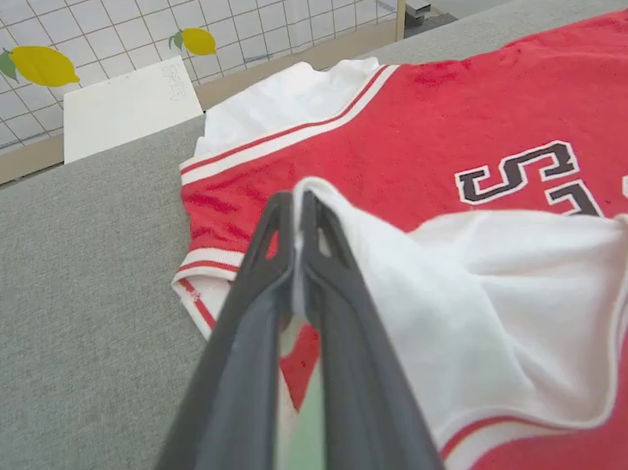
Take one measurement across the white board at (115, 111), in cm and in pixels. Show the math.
Physical size ≈ 22.4 cm
Edge pixels: (65, 129), (192, 84)
Size in the image = √((192 − 65)² + (129 − 84)²) = 135 px
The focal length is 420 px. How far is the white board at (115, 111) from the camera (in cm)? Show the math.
Distance from the camera = focal length × physical size / size in the image = 420 × 22.4 / 135 = 69.7 cm
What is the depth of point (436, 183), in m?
0.226
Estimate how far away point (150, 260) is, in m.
0.230
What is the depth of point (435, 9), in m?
1.028
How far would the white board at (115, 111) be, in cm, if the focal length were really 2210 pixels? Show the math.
Distance from the camera = focal length × physical size / size in the image = 2210 × 22.4 / 135 = 366.7 cm
